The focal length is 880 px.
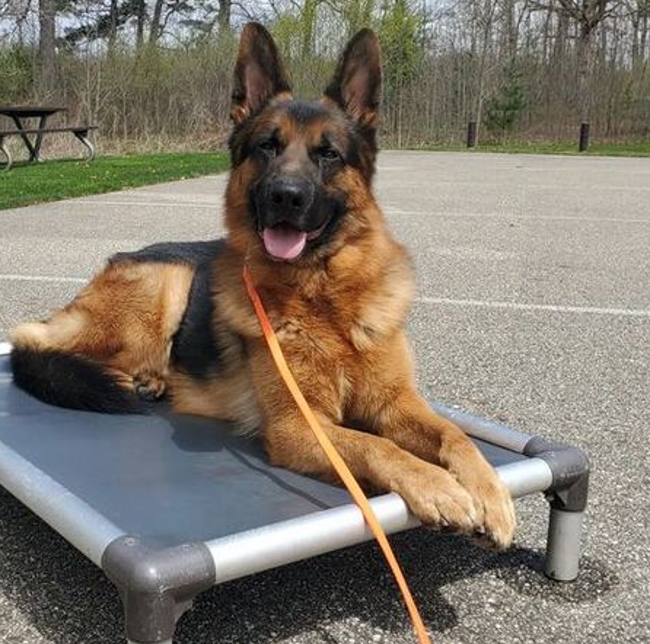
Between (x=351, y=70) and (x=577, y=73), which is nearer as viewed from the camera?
(x=351, y=70)

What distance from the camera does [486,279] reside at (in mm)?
8176

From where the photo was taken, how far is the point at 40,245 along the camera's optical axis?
9320mm

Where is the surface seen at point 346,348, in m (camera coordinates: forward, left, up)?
(3.09, -0.07, -0.09)

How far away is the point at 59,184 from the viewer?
1479 cm

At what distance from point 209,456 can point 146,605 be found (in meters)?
1.00

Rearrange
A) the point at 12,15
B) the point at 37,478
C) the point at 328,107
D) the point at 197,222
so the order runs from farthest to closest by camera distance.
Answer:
the point at 12,15
the point at 197,222
the point at 328,107
the point at 37,478

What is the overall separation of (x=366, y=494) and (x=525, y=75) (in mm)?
34757

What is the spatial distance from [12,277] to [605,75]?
104 ft

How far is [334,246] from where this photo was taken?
3.23m

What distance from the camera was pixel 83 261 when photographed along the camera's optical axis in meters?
8.47

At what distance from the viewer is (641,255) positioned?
9.78 m

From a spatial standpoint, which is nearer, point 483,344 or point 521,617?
point 521,617

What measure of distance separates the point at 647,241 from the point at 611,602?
878 cm

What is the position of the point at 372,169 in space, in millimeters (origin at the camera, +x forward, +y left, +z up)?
(3515, -187, 606)

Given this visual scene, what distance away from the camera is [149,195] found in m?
14.5

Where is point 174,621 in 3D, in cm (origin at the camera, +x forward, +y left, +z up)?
(202, 34, -68)

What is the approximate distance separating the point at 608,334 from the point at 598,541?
10.8 feet

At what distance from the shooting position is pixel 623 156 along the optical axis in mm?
29142

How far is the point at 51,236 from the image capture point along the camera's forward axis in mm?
9913

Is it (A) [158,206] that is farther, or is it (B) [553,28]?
(B) [553,28]

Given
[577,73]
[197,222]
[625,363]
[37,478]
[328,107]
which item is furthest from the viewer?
[577,73]

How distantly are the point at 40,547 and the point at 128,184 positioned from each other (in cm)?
1343
